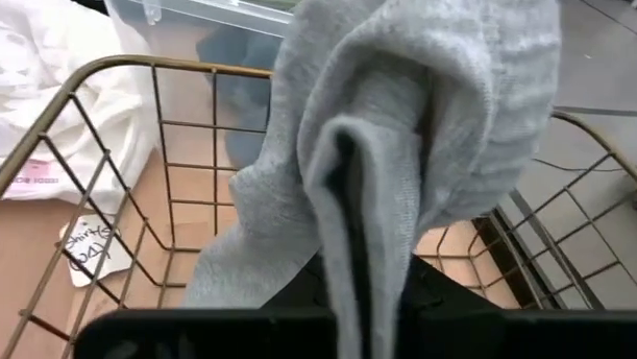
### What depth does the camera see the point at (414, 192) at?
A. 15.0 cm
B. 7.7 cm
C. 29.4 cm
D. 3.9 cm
B. 7.7 cm

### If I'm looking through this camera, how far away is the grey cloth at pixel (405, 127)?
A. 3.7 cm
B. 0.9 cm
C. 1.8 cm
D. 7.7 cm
D. 7.7 cm

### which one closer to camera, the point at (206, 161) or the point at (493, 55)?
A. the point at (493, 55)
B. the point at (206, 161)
A. the point at (493, 55)

